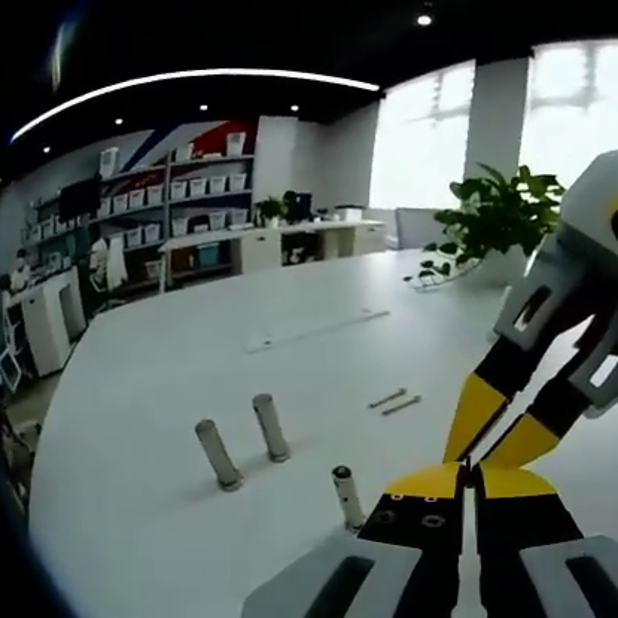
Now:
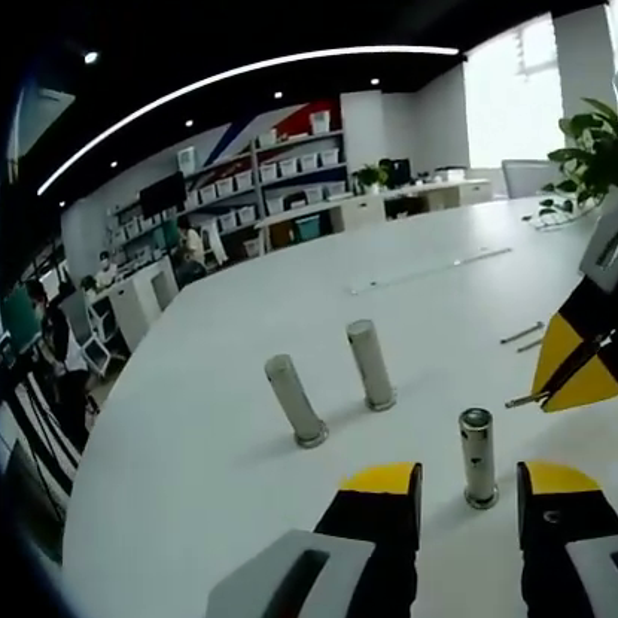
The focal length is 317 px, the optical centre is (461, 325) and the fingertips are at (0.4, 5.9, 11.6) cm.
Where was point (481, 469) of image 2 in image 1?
[350, 505]
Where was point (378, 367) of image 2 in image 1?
[276, 427]
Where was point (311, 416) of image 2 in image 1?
[230, 465]
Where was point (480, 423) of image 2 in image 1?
[345, 476]
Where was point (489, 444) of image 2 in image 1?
[353, 489]
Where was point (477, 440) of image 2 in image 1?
[345, 486]
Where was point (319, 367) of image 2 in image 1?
[229, 421]
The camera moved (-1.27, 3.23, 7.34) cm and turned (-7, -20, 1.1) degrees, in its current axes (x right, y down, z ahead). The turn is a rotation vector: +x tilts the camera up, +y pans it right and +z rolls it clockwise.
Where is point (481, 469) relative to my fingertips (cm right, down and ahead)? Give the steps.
In image 1: (350, 505)
Lens distortion: too large to triangulate
Estimated depth ≈ 13.2 cm
Right of the camera ≈ 0.9 cm
Down from the camera ≈ 6.5 cm
From the fingertips = (right, down, depth) - fingertips = (0.9, 6.5, 13.2) - (0.4, 5.9, 11.6) = (0.5, 0.6, 1.6) cm
If I closed now, would that point be between the fingertips? no
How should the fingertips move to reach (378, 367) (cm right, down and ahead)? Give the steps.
In image 1: (276, 427)
Lens distortion: too large to triangulate
Estimated depth ≈ 21.0 cm
Right of the camera ≈ -5.7 cm
Down from the camera ≈ 2.8 cm
From the fingertips = (right, down, depth) - fingertips = (-5.7, 2.8, 21.0) - (0.4, 5.9, 11.6) = (-6.1, -3.1, 9.4) cm
If I closed now, would that point be between the fingertips? no
